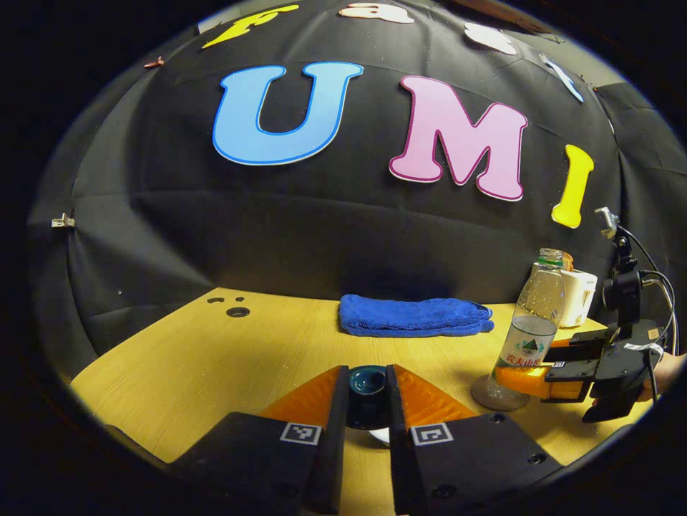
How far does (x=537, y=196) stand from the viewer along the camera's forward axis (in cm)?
41.6

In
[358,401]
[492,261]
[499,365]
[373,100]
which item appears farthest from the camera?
[492,261]

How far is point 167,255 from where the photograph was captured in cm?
48.1

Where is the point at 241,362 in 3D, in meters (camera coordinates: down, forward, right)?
(0.172, 0.283, -0.155)

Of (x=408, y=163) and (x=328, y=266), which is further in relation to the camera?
(x=328, y=266)

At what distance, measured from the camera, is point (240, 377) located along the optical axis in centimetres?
24.6

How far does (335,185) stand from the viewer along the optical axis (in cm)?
43.5

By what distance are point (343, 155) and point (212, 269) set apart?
44.3 centimetres

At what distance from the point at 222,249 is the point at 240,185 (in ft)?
0.595

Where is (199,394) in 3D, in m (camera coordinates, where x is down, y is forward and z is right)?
(0.184, 0.189, -0.182)

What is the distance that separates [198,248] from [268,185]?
10.09 inches

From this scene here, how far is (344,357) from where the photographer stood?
1.094ft

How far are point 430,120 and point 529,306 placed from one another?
43.4 centimetres

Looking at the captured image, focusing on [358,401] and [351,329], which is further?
[351,329]

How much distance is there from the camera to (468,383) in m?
0.248

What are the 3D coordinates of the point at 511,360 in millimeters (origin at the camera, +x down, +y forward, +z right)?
(135, 188, 192)

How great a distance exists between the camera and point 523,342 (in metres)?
0.178

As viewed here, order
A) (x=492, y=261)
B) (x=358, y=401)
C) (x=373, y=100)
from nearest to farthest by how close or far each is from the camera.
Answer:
(x=358, y=401) → (x=373, y=100) → (x=492, y=261)

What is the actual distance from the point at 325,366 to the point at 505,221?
52.9 cm

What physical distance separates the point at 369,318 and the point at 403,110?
49.3cm

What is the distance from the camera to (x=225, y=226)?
1.538ft

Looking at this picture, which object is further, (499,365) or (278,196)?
(278,196)

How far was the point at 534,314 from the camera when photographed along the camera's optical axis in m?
0.176
